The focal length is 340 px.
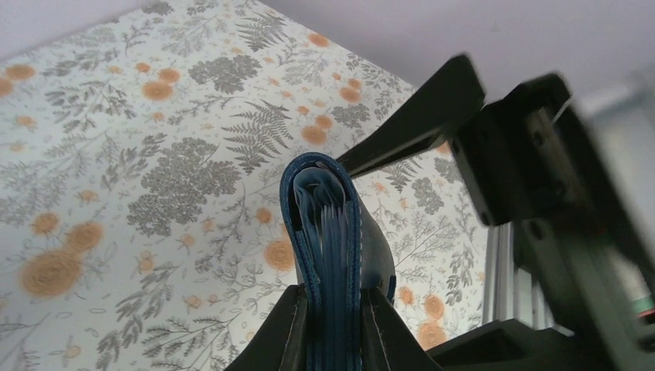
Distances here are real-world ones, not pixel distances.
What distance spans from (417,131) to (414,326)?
329 mm

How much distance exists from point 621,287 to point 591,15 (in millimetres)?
703

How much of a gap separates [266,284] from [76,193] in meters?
0.229

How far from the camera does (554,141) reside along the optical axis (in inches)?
4.88

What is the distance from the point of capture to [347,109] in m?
0.601

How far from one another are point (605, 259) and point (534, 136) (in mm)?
50

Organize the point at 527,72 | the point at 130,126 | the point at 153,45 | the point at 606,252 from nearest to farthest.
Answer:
the point at 606,252 < the point at 130,126 < the point at 153,45 < the point at 527,72

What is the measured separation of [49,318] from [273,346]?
0.338 meters

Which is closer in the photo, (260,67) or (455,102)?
(455,102)

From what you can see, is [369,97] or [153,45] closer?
[153,45]

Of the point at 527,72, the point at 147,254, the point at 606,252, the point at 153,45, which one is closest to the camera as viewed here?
the point at 606,252

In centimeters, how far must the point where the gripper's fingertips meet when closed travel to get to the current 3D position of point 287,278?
29.7

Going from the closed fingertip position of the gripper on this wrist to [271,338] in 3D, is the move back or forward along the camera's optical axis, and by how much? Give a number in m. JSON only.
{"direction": "back", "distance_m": 0.032}

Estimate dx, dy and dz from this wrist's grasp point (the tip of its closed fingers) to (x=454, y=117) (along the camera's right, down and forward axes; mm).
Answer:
(47, -60, 34)

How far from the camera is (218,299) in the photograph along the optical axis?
0.342 metres

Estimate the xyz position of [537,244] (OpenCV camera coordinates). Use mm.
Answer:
(84, 24, 133)

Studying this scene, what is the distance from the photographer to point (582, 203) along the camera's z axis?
0.392 feet

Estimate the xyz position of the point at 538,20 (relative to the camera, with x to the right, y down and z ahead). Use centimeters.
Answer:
(40.0, -31.2, 63.0)

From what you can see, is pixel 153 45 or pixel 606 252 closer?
pixel 606 252

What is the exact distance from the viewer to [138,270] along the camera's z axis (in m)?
0.334

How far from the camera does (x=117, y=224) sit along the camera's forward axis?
1.162 ft

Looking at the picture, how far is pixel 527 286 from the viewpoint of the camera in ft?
1.601

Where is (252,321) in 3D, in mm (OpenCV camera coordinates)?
(-78, 140, 341)

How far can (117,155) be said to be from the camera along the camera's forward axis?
0.402 meters

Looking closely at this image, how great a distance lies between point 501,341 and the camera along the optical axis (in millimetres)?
154

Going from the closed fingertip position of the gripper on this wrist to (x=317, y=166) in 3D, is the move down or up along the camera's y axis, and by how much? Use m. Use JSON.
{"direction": "up", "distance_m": 0.040}

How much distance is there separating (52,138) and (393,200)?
0.444 metres
